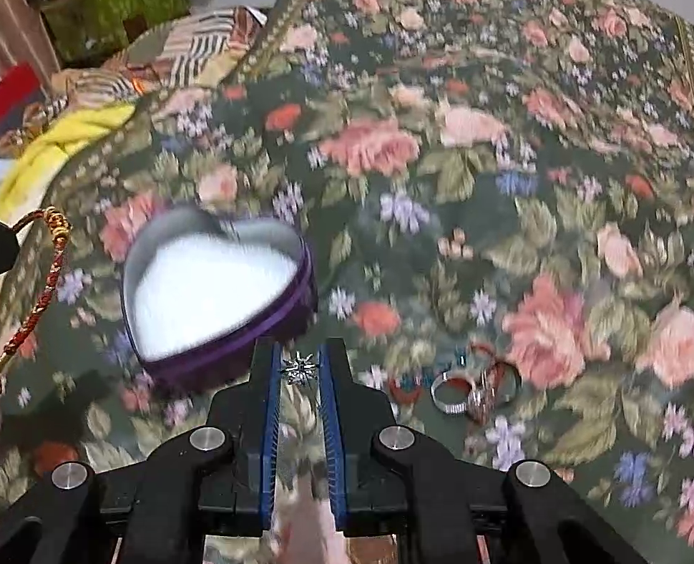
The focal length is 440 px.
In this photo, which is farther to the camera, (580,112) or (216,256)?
(580,112)

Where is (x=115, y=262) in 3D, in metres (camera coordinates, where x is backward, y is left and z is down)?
(-0.257, 0.148, -0.011)

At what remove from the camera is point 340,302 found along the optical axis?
0.235 m

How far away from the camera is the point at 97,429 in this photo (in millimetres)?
180

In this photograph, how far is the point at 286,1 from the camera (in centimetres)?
58.1

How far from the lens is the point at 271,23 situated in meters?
0.575

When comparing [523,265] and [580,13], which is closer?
[523,265]

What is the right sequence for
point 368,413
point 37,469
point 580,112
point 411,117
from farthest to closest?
point 580,112, point 411,117, point 37,469, point 368,413

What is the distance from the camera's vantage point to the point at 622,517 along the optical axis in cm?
12.3

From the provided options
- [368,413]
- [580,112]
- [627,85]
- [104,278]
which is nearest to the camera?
[368,413]

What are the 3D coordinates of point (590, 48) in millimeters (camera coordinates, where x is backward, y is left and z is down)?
(-516, -375, -330)

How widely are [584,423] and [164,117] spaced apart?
0.385 m

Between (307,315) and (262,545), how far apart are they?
0.376ft

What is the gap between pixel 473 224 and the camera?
0.233 m

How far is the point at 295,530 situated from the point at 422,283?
13.4 cm

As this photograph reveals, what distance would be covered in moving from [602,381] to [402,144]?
0.183 m

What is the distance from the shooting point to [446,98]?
0.309 m

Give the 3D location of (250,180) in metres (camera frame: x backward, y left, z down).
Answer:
(-0.283, 0.063, -0.067)

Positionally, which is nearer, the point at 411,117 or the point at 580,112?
the point at 411,117

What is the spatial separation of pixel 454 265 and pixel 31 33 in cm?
186.4

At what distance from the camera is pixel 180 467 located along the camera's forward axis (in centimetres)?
6.9

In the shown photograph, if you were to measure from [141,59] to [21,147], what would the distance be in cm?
43.0

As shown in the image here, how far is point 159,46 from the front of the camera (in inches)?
37.33
